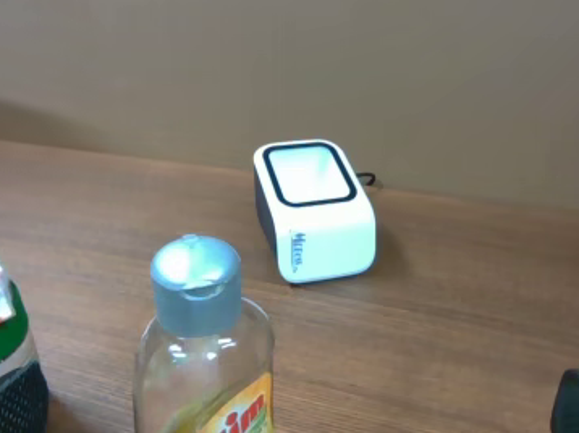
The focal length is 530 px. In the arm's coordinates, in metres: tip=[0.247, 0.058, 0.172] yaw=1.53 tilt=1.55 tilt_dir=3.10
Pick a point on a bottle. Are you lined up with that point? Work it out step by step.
Bottle: pixel (206, 390)
Where the gripper would land, going straight down: below the image
Gap right in the image ≈ -0.033 m
Gap up in the image ≈ 0.068 m
Image right, in the arm's axes = (cos(yaw), sin(yaw)) = (cos(1.53), sin(1.53)) = (0.041, 0.999)
Image up, in the arm's axes = (-sin(yaw), cos(yaw)) = (-0.999, 0.041)
Move = gap right · image right + gap up · image up = -0.033 · (0.041, 0.999) + 0.068 · (-0.999, 0.041) = (-0.069, -0.030) m
Target = tip + move = (0.247, 0.058) + (-0.069, -0.030) = (0.178, 0.028) m
Distance to move = √((-0.069)² + (-0.030)²) = 0.075 m
Lined up (within 0.02 m)? 0.075 ≥ 0.02, so no
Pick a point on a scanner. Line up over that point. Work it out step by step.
Scanner: pixel (312, 212)
Where the gripper would land, going straight down: below the image
Gap right in the image ≈ 0.010 m
Gap up in the image ≈ 0.325 m
Image right, in the arm's axes = (cos(yaw), sin(yaw)) = (cos(1.53), sin(1.53)) = (0.041, 0.999)
Image up, in the arm's axes = (-sin(yaw), cos(yaw)) = (-0.999, 0.041)
Move = gap right · image right + gap up · image up = 0.010 · (0.041, 0.999) + 0.325 · (-0.999, 0.041) = (-0.324, 0.023) m
Target = tip + move = (0.247, 0.058) + (-0.324, 0.023) = (-0.077, 0.081) m
Distance to move = √((-0.324)² + 0.023²) = 0.325 m
Lined up to begin with (within 0.02 m)? 0.325 ≥ 0.02, so no
